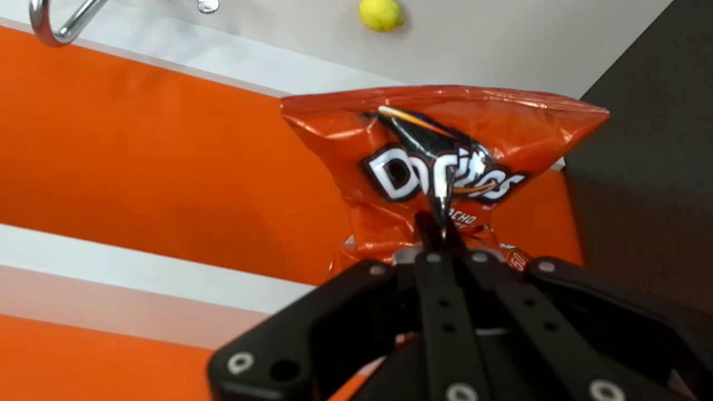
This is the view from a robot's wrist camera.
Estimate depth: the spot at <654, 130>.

Estimated at 50.6cm.

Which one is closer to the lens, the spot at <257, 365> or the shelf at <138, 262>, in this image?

Should be the spot at <257, 365>.

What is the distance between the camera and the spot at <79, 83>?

It's 54.3cm away.

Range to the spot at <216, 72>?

It's 60.6cm away.

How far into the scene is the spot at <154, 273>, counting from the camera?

Around 28.2cm.

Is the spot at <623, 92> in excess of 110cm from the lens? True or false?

false

